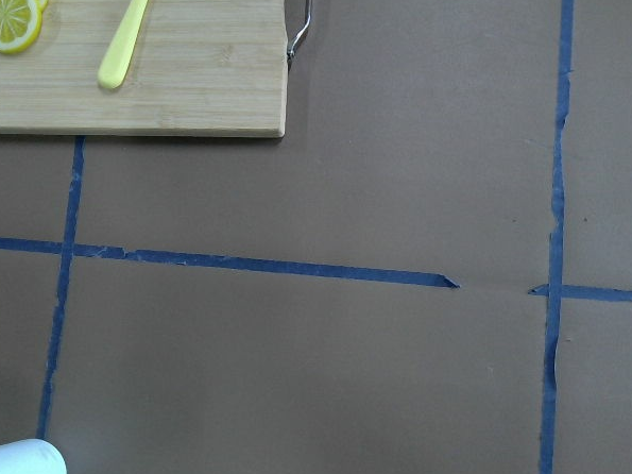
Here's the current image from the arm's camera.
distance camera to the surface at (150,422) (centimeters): 39
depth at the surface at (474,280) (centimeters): 39
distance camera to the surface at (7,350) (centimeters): 40
